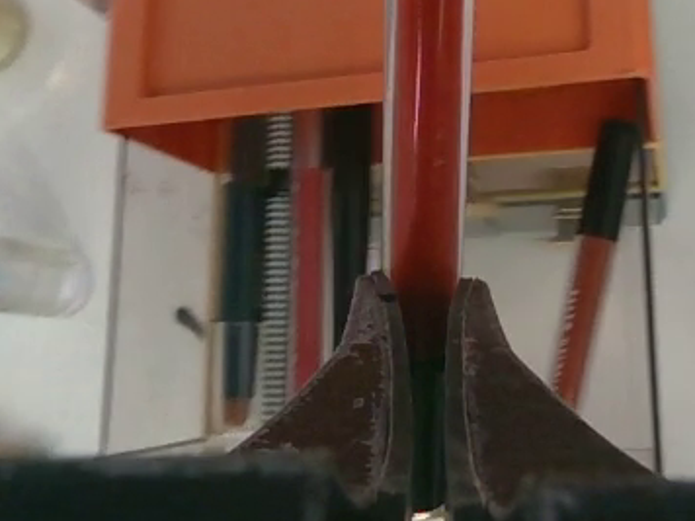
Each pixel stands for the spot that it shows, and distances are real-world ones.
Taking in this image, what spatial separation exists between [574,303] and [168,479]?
0.778 feet

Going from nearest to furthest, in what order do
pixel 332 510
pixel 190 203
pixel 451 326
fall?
pixel 332 510, pixel 451 326, pixel 190 203

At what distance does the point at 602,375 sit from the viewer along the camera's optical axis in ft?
1.328

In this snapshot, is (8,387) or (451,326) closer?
(451,326)

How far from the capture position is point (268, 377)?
0.958 feet

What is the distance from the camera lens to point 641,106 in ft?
0.794

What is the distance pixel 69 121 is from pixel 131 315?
0.134 m

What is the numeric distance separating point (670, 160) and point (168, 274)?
28.6 centimetres

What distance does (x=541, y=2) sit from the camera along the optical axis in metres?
0.214

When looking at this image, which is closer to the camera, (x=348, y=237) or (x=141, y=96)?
(x=141, y=96)

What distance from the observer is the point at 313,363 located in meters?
0.285

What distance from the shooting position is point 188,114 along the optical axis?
0.804 ft

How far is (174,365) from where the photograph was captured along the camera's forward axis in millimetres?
491

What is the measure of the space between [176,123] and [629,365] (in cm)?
25.4

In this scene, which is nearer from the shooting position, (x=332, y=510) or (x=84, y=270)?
(x=332, y=510)

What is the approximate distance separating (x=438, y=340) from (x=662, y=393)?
1.042 feet

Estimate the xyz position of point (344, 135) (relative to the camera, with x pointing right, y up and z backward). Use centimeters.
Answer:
(-0.1, 4.3, -29.0)

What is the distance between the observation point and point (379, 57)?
22.9cm

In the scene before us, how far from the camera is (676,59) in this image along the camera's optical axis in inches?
16.15

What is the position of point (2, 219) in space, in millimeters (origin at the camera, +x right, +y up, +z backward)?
(-214, 27, -551)

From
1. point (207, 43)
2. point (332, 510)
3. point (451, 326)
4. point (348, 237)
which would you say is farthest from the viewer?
point (348, 237)

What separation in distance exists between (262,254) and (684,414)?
0.222 meters

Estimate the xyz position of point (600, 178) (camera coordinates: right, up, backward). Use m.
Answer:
(0.080, 0.026, -0.257)
